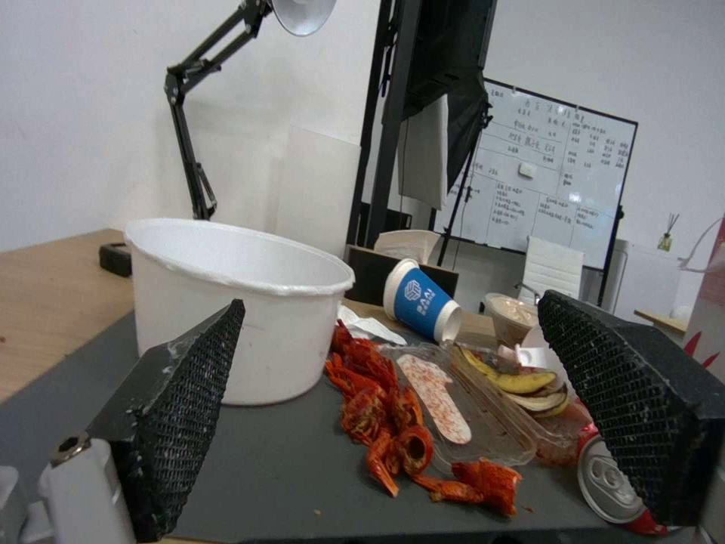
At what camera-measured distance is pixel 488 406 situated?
374mm

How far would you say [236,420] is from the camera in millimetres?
293

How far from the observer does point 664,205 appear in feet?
9.113

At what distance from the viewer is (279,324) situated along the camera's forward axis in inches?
11.49

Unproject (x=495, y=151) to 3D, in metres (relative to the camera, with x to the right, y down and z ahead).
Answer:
(0.935, -0.658, 2.543)

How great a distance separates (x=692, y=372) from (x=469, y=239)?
8.885ft

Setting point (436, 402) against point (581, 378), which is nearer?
point (581, 378)

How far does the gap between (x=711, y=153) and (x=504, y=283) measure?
5.516ft

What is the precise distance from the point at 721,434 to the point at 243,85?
77.3cm

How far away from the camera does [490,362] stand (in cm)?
46.7

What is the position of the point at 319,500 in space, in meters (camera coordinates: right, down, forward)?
(-0.027, 0.110, 0.240)

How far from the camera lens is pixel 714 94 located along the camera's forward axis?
2683 millimetres

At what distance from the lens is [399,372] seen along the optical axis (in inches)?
16.35

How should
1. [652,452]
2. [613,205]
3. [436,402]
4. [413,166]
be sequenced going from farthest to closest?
[613,205] → [413,166] → [436,402] → [652,452]

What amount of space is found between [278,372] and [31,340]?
0.728ft

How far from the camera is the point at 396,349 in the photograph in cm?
45.2

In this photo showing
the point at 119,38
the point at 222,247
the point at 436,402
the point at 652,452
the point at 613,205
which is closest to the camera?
the point at 652,452

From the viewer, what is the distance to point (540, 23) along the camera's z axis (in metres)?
2.532

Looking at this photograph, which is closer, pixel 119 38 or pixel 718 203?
pixel 119 38

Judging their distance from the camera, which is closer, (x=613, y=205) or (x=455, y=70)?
(x=455, y=70)

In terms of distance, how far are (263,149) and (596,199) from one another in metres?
2.732

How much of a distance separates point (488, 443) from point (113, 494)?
32.1 cm

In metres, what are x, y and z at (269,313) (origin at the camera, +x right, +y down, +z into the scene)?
(-0.071, 0.021, 0.283)
